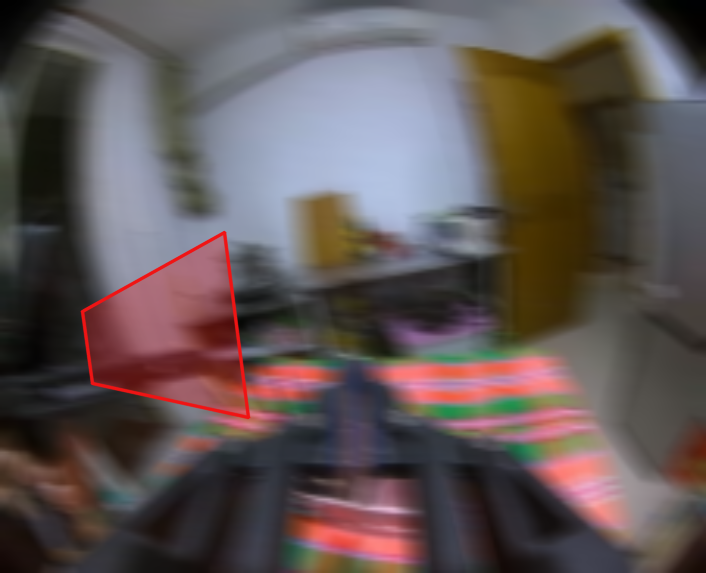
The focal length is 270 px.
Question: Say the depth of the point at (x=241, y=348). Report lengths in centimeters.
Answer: 146.3 cm

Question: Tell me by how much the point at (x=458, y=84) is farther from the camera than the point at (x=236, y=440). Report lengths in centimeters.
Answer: 126.0 cm

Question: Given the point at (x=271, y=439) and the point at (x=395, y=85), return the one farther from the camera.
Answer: The point at (x=395, y=85)

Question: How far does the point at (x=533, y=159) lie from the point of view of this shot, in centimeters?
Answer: 119.3 cm

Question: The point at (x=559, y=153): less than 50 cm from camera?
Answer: No

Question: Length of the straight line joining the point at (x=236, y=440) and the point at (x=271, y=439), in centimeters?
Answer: 1.1 cm

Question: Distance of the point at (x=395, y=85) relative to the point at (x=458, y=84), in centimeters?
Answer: 45.8 cm

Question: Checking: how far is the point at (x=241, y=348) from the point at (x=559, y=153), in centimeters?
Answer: 232.8 cm

